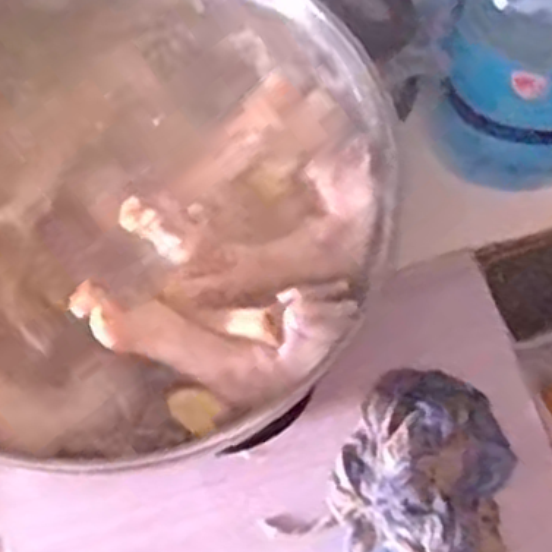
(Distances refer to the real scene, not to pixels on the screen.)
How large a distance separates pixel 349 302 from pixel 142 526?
22.5cm

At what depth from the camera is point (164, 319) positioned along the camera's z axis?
544mm

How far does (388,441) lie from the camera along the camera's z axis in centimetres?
65.0

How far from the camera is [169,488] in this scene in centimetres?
66.1

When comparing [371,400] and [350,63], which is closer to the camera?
[350,63]

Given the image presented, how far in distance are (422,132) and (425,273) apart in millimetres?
114

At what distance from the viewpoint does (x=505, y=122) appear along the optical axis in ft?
2.171

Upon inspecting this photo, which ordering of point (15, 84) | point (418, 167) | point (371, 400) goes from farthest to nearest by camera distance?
point (418, 167) > point (371, 400) > point (15, 84)

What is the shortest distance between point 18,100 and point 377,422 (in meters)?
0.305

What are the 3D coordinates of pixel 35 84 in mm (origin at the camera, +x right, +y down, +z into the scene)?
(-142, -113, 603)

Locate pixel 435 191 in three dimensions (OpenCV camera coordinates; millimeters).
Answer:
(117, -62, 742)

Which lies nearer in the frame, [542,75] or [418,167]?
[542,75]

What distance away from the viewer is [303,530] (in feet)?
2.109

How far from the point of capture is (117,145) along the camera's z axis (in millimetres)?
593

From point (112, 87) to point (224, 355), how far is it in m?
0.182

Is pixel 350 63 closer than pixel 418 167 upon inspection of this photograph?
Yes

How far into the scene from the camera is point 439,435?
651mm

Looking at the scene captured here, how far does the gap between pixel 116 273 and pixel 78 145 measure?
85 mm

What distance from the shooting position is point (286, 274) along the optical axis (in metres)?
0.573

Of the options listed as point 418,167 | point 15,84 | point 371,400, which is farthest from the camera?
point 418,167

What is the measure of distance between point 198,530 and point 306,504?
73 millimetres

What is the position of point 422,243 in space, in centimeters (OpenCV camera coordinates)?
(10.6, -2.3, 73.1)

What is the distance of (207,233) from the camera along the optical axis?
0.568 m
